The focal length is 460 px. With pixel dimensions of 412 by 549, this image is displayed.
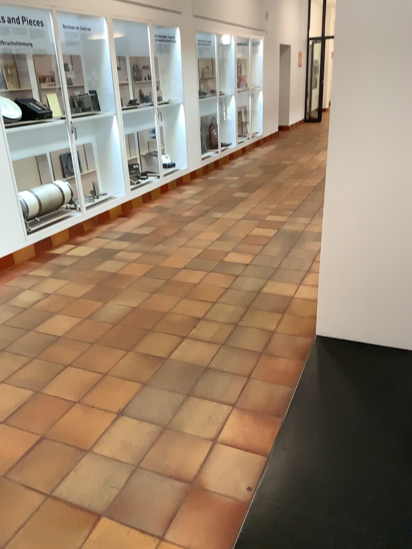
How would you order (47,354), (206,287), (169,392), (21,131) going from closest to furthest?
1. (169,392)
2. (47,354)
3. (206,287)
4. (21,131)

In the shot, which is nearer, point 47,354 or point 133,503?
point 133,503

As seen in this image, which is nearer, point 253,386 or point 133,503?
point 133,503

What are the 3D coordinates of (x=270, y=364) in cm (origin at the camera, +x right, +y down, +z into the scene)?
(37, 54, 256)

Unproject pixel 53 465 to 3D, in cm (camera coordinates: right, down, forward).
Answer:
(-64, 83, 193)

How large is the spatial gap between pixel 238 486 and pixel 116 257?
9.10ft

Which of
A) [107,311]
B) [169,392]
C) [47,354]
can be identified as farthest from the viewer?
[107,311]

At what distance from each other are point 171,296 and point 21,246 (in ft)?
5.43

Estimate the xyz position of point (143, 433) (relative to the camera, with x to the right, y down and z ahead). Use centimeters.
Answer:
(-28, 75, 209)

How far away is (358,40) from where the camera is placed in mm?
2141

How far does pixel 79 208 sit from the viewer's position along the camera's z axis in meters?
4.98

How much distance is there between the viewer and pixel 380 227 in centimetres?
239

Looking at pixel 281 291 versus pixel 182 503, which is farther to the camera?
pixel 281 291

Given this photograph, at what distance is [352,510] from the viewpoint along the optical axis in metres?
1.68

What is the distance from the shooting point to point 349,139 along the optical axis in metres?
2.30

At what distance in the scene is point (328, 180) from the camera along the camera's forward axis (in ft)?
7.96

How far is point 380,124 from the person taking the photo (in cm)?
221

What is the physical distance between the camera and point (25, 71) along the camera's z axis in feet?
14.3

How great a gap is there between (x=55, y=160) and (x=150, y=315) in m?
2.37

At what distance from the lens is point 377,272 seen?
97.9 inches

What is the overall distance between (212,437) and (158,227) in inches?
126

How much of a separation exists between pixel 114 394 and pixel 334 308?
4.39ft

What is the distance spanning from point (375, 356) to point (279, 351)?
0.54 metres
